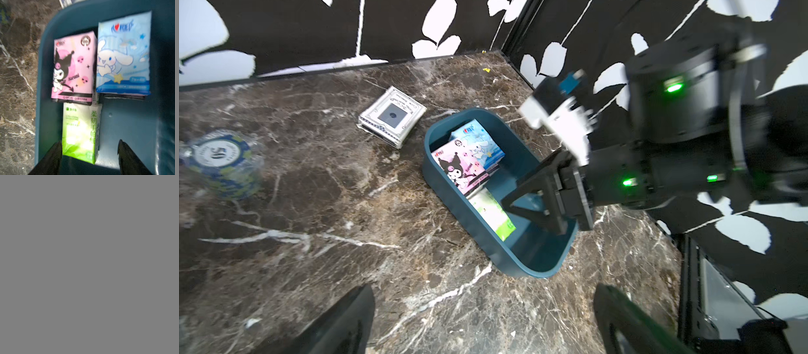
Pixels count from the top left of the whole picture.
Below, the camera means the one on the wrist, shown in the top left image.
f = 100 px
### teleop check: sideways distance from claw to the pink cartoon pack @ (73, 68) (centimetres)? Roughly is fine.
Left by 2 cm

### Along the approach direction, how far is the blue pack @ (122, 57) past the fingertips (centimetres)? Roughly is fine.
~4 cm

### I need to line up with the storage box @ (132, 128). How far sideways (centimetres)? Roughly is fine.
Right by 6 cm

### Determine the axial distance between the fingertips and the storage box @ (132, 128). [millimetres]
~47 mm

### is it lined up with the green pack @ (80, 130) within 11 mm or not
No

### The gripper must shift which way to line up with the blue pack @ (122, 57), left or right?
Right

